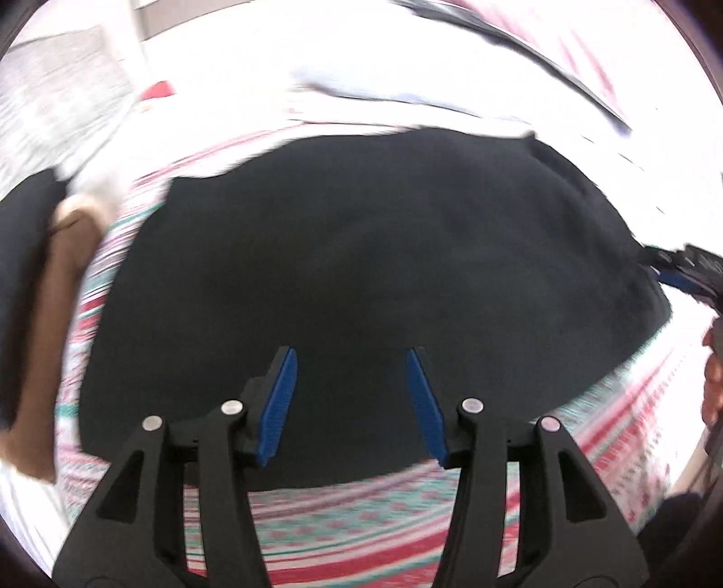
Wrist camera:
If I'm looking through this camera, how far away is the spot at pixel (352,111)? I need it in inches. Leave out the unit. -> 16.1
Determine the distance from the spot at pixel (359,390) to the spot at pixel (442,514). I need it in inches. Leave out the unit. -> 4.3
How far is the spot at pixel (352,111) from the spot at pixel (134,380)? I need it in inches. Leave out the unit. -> 19.2
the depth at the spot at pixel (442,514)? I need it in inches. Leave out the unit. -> 5.3
